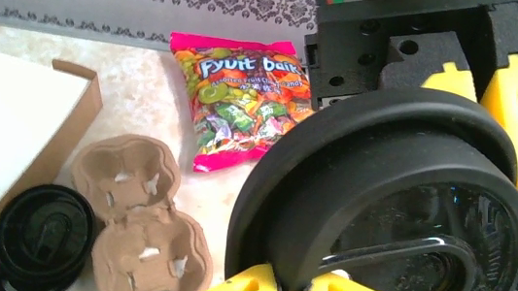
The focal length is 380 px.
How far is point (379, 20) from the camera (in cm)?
12.1
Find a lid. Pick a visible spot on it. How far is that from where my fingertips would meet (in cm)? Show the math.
Where the fingertips would meet: pixel (293, 288), depth ≈ 9.4 cm
Lid: pixel (45, 234), depth ≈ 36.6 cm
Ahead = object depth − fingertip depth = 36.6 − 9.4 = 27.2 cm
Right of the fingertips ≈ -23.7 cm
Down from the fingertips ≈ 4.8 cm
Total distance = √(ahead² + right² + down²) = √(27.2² + (-23.7)² + 4.8²) = 36.4 cm
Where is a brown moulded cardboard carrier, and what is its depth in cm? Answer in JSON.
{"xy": [151, 253], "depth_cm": 40.8}
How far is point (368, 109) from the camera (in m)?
0.08
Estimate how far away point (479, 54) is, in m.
0.12
